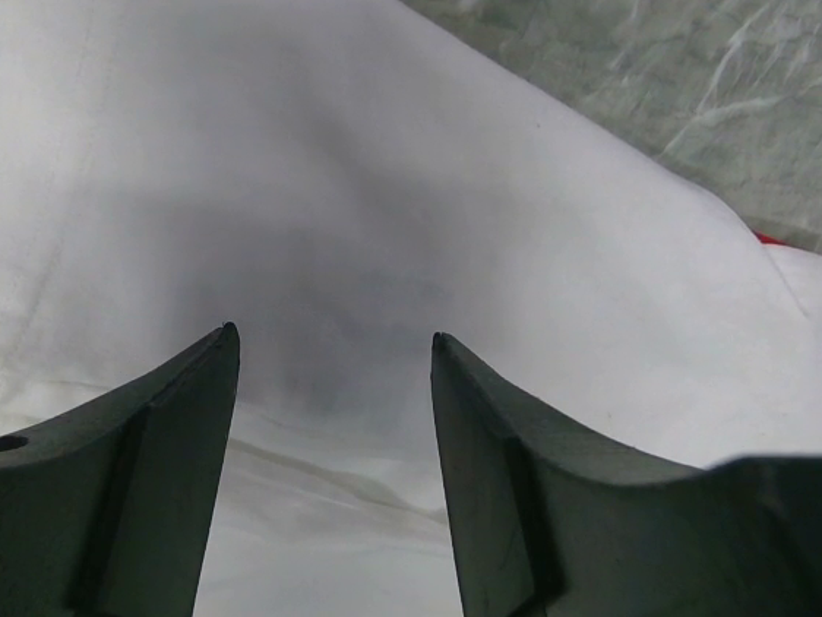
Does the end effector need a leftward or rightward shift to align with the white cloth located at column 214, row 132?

left

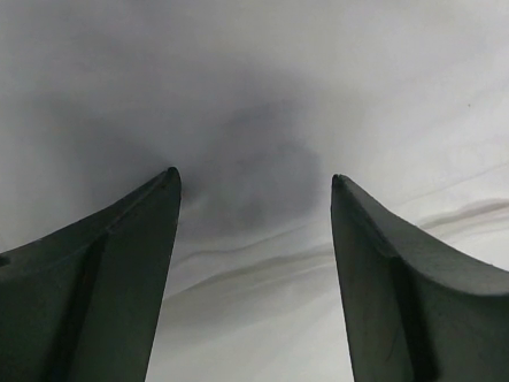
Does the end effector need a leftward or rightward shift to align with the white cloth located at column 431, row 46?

right

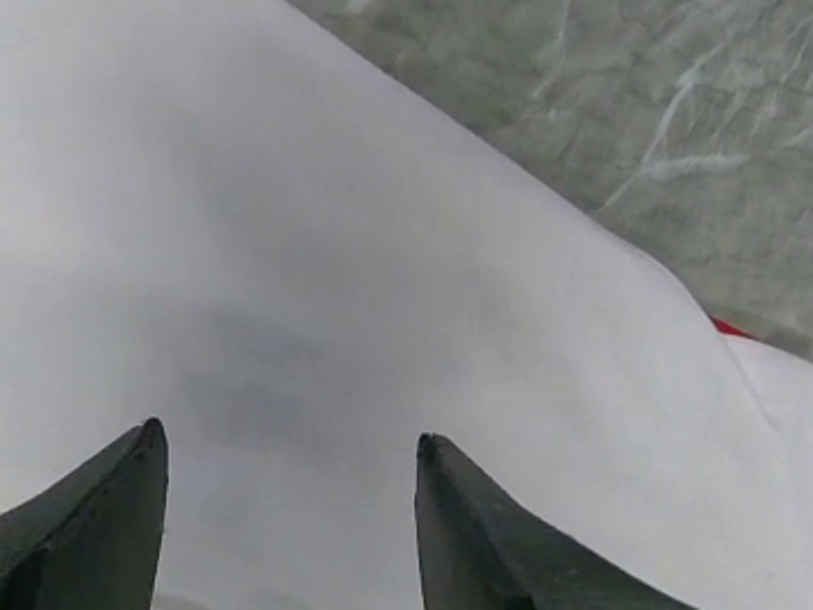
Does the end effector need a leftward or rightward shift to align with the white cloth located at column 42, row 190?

left

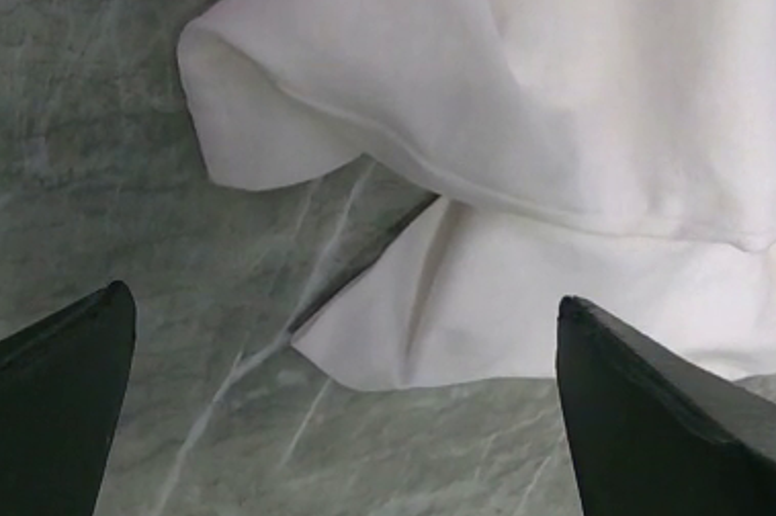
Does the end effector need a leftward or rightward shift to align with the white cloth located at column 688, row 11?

right

